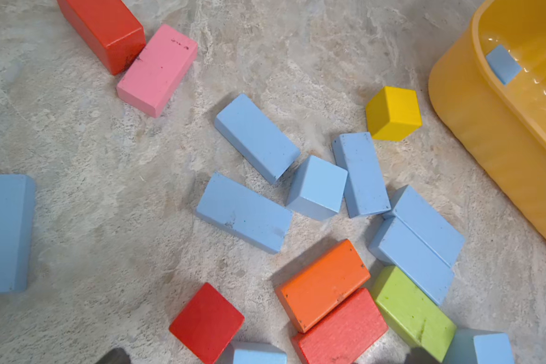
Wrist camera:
Does the green brick at (411, 313) span more than 20 millimetres in width?
A. Yes
B. No
Answer: A.
With the gripper fingers opening to 50 millimetres, is the orange brick at (312, 293) narrow enough to fit between them?
A. No
B. Yes
Answer: B.
Select right or left: which way should the yellow cube at (393, 108) move to be centred horizontally in this photo?
A. right
B. left
Answer: B.
